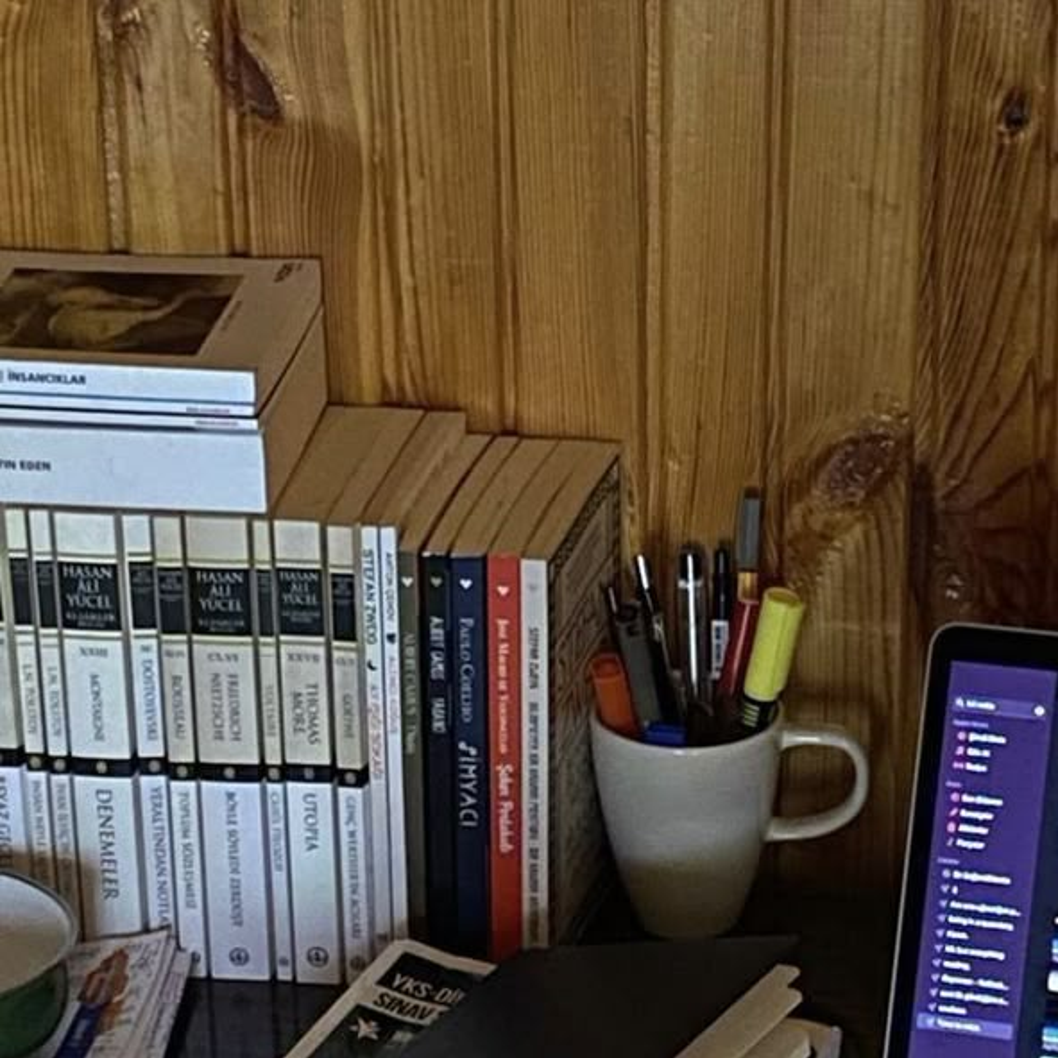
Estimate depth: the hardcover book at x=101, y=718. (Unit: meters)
1.765
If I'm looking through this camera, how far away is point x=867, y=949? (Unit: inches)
72.2
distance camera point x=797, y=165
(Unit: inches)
69.9
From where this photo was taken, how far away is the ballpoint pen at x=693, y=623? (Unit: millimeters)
1830
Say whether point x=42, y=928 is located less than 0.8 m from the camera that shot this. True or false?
false
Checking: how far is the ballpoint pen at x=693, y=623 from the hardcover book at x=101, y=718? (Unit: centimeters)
26.6
